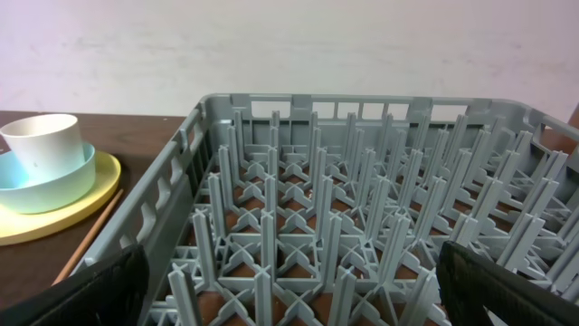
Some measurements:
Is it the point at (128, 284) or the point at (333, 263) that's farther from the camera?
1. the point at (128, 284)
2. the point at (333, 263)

2. the point at (333, 263)

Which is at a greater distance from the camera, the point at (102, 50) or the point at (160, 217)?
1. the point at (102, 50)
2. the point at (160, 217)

1. the point at (102, 50)

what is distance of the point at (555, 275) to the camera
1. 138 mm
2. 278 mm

2. 278 mm

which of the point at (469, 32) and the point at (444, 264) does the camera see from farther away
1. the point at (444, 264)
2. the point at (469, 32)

2. the point at (469, 32)

